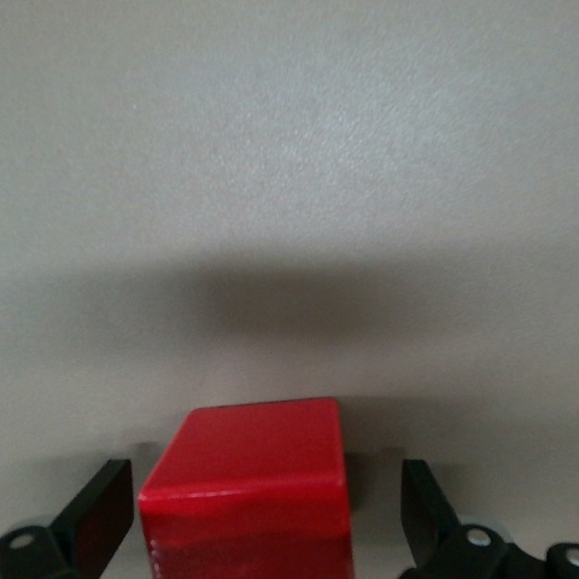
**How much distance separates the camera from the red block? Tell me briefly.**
4.3 in from the camera.

